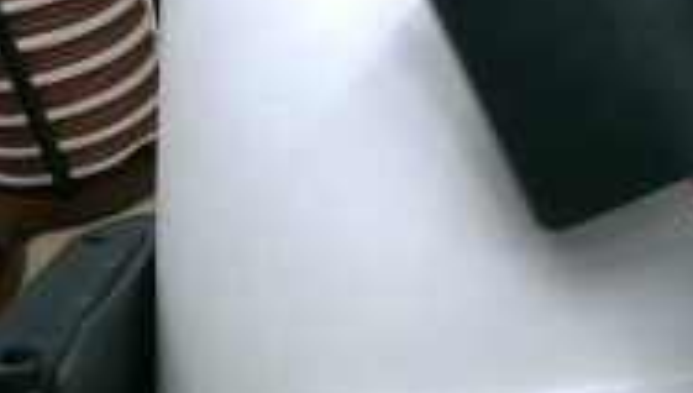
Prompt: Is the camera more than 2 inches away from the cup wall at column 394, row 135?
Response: Yes

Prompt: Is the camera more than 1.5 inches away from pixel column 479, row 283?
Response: Yes

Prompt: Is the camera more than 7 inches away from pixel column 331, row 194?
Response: No

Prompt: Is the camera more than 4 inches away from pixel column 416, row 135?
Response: No

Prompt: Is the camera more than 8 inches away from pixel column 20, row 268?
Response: Yes

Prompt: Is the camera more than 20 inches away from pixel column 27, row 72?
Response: No

